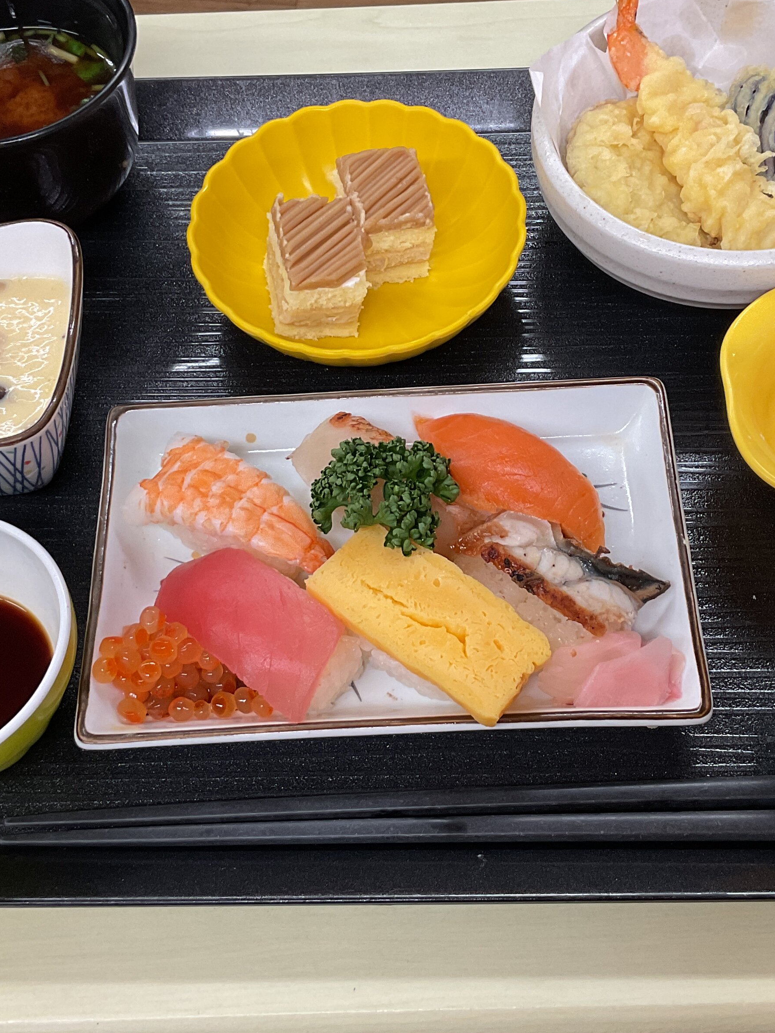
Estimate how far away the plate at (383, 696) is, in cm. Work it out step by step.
Edges: (92, 578), (689, 550)
Physical size ≈ 18.0 cm
Apparent size = √((689 - 92)² + (578 - 550)²) = 598 px
Focal length ≈ 1470 px
Distance = focal length · physical size / apparent size = 1470 · 18.0 / 598 = 44.2 cm
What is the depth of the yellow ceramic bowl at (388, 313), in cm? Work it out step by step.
Edges: (187, 232), (526, 232)
Physical size ≈ 11.5 cm
Apparent size = 526 - 187 = 339 px
Distance = focal length · physical size / apparent size = 1470 · 11.5 / 339 = 49.9 cm
